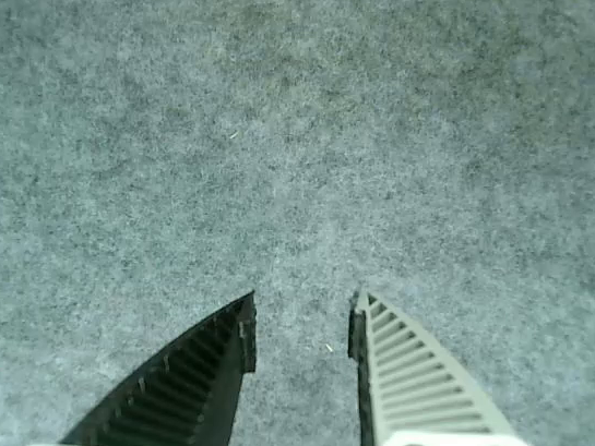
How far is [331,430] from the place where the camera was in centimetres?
14.9

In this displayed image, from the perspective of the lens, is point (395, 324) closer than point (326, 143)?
Yes

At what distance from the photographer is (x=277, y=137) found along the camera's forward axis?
0.16 metres

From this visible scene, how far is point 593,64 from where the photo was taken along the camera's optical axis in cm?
16.4

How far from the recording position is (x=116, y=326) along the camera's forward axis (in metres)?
0.15

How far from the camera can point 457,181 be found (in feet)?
0.52

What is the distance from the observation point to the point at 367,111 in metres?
0.16

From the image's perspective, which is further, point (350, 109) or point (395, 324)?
point (350, 109)

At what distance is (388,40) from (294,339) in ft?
0.33

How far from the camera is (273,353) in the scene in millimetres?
150

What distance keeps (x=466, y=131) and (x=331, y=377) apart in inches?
3.47

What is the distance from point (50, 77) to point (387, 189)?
111mm

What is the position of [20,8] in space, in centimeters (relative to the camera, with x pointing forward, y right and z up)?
(15.5, -8.8, 6.8)

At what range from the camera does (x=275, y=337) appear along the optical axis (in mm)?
150

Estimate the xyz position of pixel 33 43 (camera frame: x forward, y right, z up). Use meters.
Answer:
(0.154, -0.083, 0.056)

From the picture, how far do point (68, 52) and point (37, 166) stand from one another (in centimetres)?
3.7

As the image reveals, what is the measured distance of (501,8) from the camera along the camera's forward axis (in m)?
0.16

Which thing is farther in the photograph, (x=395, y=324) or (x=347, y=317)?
(x=347, y=317)

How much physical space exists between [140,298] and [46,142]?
5.7 cm

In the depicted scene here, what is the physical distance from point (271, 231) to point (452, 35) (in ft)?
0.28

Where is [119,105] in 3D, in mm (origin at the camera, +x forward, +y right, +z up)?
(154, -56, 37)
